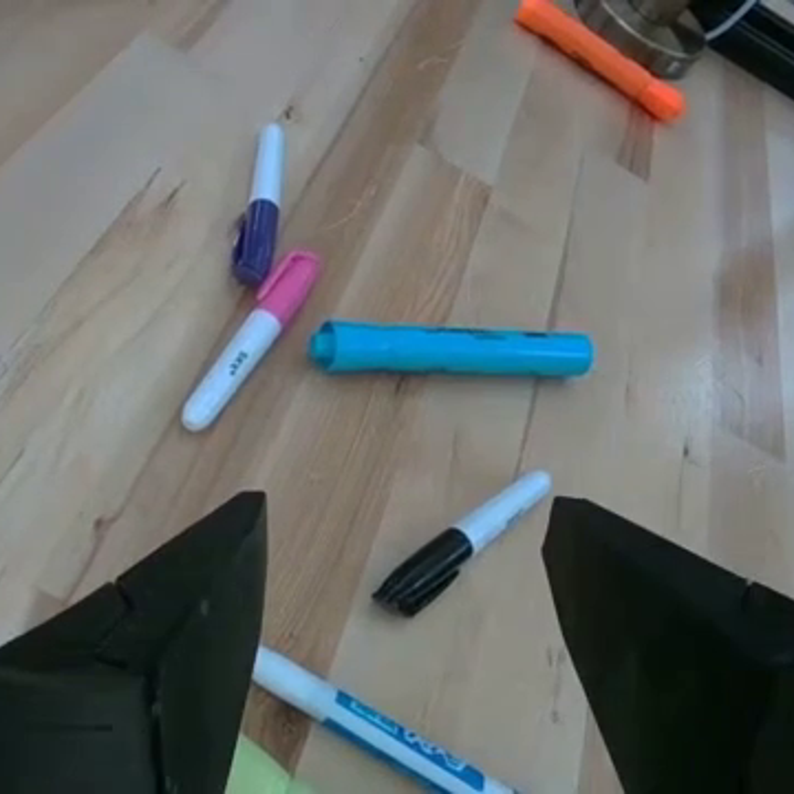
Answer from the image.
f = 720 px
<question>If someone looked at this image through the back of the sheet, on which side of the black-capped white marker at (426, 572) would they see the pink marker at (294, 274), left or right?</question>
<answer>right</answer>
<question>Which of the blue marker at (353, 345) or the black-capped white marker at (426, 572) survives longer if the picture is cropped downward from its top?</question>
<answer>the black-capped white marker</answer>
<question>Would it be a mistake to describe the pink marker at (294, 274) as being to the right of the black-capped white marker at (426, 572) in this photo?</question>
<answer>yes</answer>
